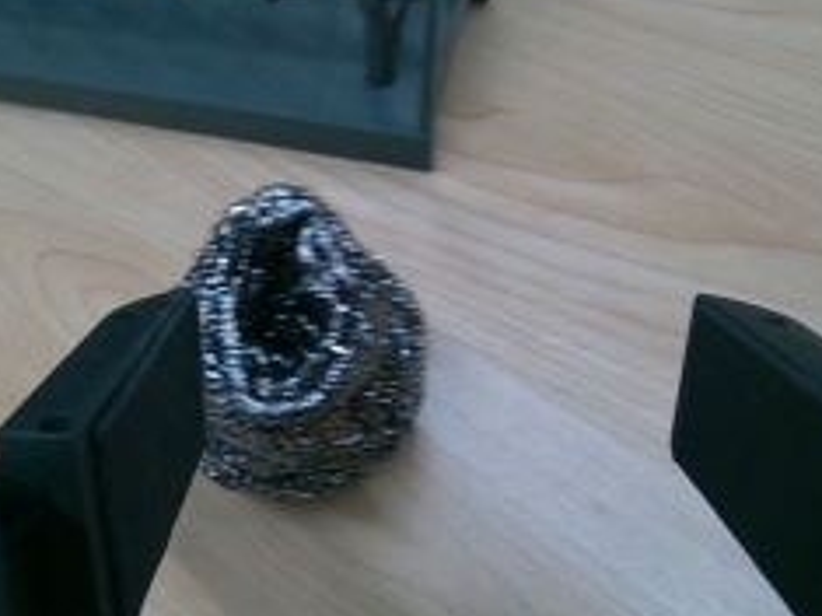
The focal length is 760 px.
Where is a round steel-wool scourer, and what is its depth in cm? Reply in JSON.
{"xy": [309, 309], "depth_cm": 14.1}
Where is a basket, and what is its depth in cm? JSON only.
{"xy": [246, 19], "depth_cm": 24.3}
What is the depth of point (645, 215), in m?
0.213
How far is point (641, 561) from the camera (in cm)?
15.8
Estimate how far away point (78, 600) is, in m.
0.071
